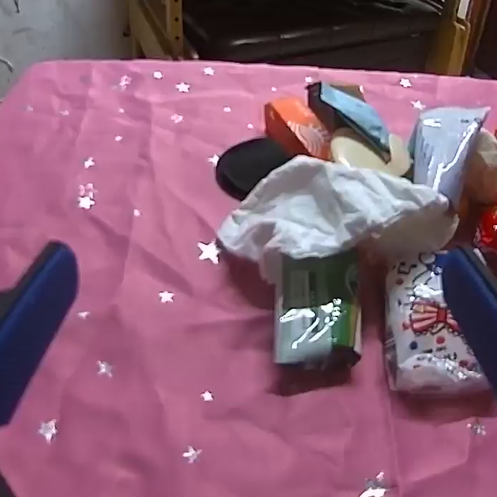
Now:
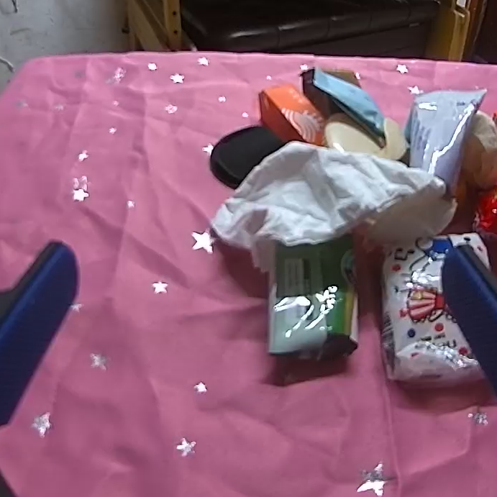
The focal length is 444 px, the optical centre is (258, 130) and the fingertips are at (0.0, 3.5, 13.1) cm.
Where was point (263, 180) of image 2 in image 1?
[270, 193]
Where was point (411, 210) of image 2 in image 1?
[415, 225]
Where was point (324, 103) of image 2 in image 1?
[330, 117]
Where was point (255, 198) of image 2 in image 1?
[262, 211]
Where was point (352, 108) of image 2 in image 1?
[358, 123]
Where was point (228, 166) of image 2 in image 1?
[234, 176]
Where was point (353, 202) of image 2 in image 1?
[360, 217]
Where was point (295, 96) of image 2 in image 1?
[300, 109]
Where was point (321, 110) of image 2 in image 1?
[327, 124]
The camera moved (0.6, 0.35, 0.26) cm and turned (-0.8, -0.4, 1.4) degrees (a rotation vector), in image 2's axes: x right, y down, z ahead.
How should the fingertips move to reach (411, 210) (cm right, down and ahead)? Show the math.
Match in image 1: (415, 225)
Lens distortion: too large to triangulate
Depth ≈ 19.8 cm
Right of the camera ≈ 7.2 cm
Down from the camera ≈ 3.8 cm
Offset = (right, down, depth) − fingertips = (7.2, 3.8, 19.8) − (0.0, 3.5, 13.1) = (7.2, 0.3, 6.7) cm
Between the fingers? no
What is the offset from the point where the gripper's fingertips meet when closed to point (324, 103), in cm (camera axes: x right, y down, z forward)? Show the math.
Match in image 1: (330, 117)
Lens distortion: too large to triangulate
Depth ≈ 26.8 cm
Right of the camera = (x − centre x) × depth ÷ focal length = (324 − 258) × 26.8 ÷ 444 = 4.0 cm
Down from the camera = (y − centre y) × depth ÷ focal length = (103 − 130) × 26.8 ÷ 444 = -1.6 cm
Offset = (right, down, depth) − fingertips = (4.0, -1.6, 26.8) − (0.0, 3.5, 13.1) = (4.0, -5.1, 13.7) cm
Between the fingers? no
